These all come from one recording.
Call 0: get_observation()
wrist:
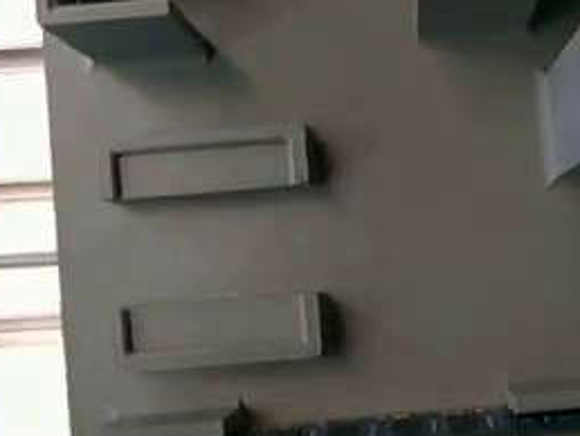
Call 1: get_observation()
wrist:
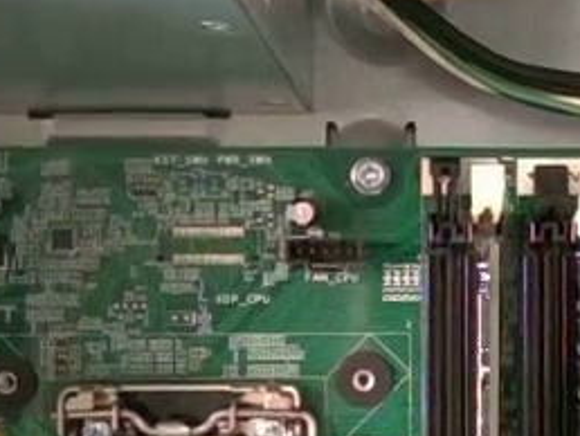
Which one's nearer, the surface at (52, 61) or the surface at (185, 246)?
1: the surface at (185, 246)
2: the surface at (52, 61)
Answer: 2
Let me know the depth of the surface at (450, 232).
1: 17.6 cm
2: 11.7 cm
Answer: 1
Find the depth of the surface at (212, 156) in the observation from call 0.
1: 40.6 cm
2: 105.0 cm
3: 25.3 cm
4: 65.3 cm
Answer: 3
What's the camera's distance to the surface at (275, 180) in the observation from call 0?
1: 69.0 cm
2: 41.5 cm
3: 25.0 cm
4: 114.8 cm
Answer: 3
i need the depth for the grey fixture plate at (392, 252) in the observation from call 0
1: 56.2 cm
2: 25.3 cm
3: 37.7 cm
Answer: 2
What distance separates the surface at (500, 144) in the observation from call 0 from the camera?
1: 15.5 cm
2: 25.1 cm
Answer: 2
